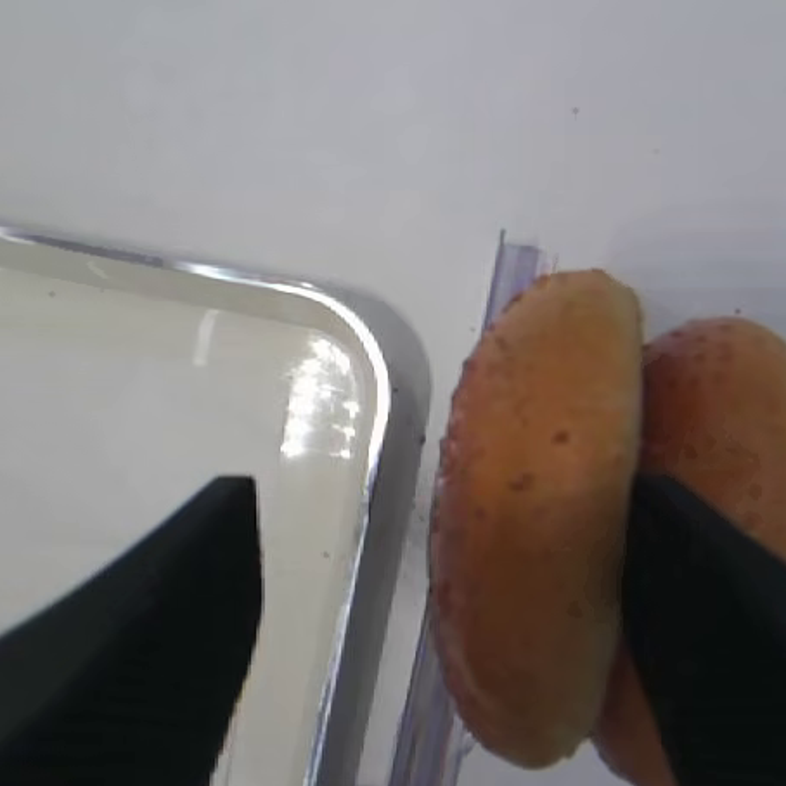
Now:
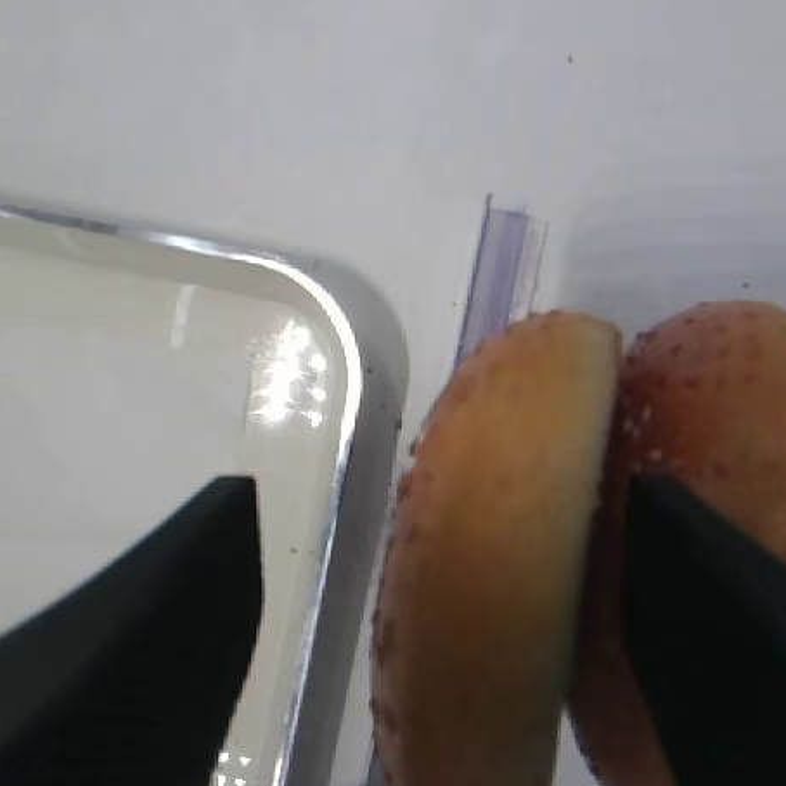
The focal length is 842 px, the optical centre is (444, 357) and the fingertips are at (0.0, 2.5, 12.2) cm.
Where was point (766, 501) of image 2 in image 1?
[728, 477]
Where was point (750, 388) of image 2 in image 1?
[719, 385]
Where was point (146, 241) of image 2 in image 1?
[177, 270]
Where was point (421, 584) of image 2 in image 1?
[468, 546]
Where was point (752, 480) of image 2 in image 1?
[717, 460]
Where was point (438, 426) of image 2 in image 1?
[471, 395]
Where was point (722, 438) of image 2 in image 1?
[694, 427]
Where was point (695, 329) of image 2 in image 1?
[679, 340]
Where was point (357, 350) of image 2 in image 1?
[386, 370]
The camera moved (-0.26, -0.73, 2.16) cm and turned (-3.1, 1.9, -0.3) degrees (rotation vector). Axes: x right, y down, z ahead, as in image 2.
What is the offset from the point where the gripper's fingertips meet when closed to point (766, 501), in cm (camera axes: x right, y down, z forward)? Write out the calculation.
Match in image 1: (728, 477)
Lens distortion: small
With the camera's turn undone = (728, 477) rotated by (3.1, -1.9, 0.3) degrees = (695, 431)
Disparity in x = 695 − 766 = -71 px
Pixels from centre = 695 − 444 = 251 px
Depth = (focal length × move right − pixels from centre × move ahead) / disparity = (842 × (-0.26) − 251 × 2.16) / (-71) = (-218.92 − 542.16) / (-71) = -761.08 / (-71) = 10.7 cm
Right of the camera = (x − centre x) × depth / focal length = (766 − 444) × 10.7 / 842 = 4.1 cm
Down from the camera = (y − centre y) × depth / focal length = (501 − 357) × 10.7 / 842 = 1.8 cm
Offset = (right, down, depth) − fingertips = (4.1, 1.8, 10.7) − (0.0, 2.5, 12.2) = (4.1, -0.7, -1.5) cm
Between the fingers? maybe
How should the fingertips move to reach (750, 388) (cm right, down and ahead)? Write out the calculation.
Match in image 1: (719, 385)
Lens distortion: small
With the camera's turn undone = (719, 385) rotated by (3.1, -1.9, 0.3) degrees = (688, 341)
Disparity in x = 688 − 750 = -62 px
Pixels from centre = 688 − 444 = 244 px
Depth = (focal length × move right − pixels from centre × move ahead) / disparity = (842 × (-0.26) − 244 × 2.16) / (-62) = (-218.92 − 527.04) / (-62) = -745.96 / (-62) = 12.0 cm
Right of the camera = (x − centre x) × depth / focal length = (750 − 444) × 12.0 / 842 = 4.4 cm
Down from the camera = (y − centre y) × depth / focal length = (388 − 357) × 12.0 / 842 = 0.4 cm
Offset = (right, down, depth) − fingertips = (4.4, 0.4, 12.0) − (0.0, 2.5, 12.2) = (4.4, -2.1, -0.2) cm
Between the fingers? no
